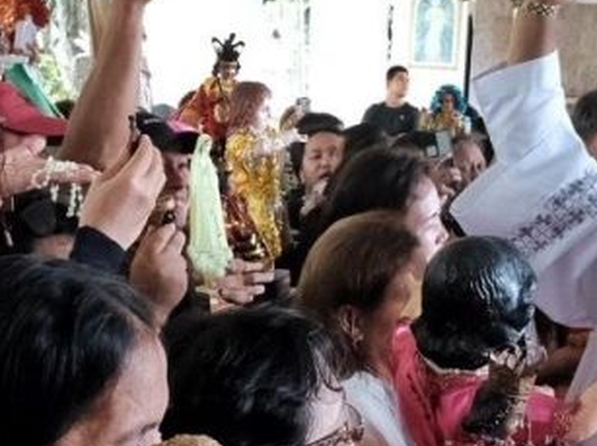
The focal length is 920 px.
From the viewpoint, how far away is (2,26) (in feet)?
8.62

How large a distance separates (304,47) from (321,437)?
1003 cm

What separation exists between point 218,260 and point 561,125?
2.77ft

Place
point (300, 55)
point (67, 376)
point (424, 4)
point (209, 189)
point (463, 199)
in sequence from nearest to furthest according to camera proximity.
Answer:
point (67, 376) < point (463, 199) < point (209, 189) < point (300, 55) < point (424, 4)

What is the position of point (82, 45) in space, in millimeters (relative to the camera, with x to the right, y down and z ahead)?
(-1245, -1027, 5590)

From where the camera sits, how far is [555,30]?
1777 mm

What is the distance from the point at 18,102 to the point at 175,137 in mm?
665

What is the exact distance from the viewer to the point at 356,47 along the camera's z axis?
11.3 m

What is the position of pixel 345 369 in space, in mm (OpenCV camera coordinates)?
(60, 185, 1161)

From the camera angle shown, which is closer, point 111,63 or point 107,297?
point 107,297

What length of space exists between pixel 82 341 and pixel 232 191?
6.42 ft

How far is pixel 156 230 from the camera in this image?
67.8 inches

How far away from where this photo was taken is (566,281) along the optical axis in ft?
6.00

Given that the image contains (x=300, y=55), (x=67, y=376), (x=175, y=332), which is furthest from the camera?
(x=300, y=55)

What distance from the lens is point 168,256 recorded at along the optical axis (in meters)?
1.61

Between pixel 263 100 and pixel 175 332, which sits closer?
pixel 175 332

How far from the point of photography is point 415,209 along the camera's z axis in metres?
1.96

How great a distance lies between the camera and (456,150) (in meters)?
4.11

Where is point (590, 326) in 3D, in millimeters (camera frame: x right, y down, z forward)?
(635, 224, 1954)

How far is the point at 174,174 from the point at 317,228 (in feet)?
2.02

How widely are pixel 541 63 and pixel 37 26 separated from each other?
1.68 metres

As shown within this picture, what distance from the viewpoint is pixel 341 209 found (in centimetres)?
216

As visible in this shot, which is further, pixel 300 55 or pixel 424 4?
pixel 424 4
